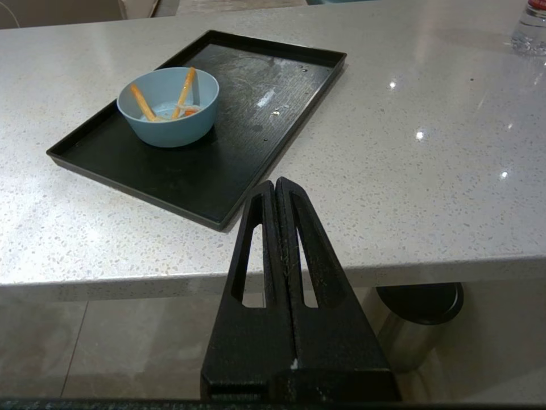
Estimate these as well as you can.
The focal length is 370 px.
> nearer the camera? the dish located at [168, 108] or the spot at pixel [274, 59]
dish located at [168, 108]
